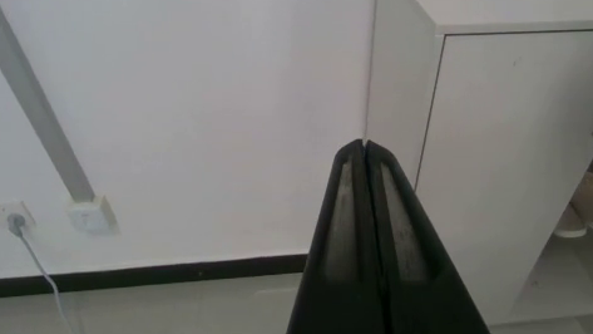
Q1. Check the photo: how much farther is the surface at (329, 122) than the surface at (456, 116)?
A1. 13.7 inches.

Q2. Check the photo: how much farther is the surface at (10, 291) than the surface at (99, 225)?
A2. 6.7 inches.

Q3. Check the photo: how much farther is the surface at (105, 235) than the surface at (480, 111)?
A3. 21.1 inches.

